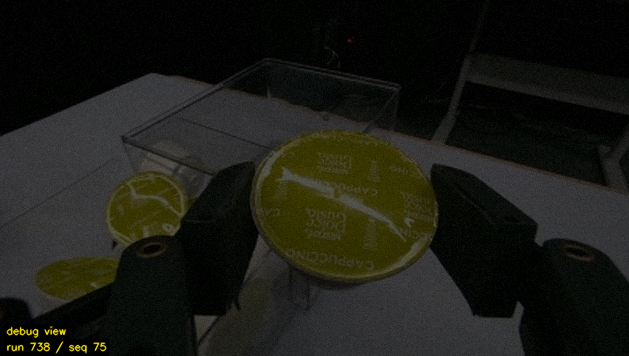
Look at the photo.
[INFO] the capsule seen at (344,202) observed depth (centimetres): 8.8
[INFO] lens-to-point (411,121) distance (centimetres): 176.2
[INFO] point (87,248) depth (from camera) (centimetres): 23.2
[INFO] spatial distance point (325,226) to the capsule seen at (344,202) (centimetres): 0.9
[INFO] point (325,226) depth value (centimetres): 8.5
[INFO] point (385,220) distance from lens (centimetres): 8.6
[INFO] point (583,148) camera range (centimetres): 160.1
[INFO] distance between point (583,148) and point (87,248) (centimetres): 202.1
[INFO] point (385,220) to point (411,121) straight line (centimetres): 177.6
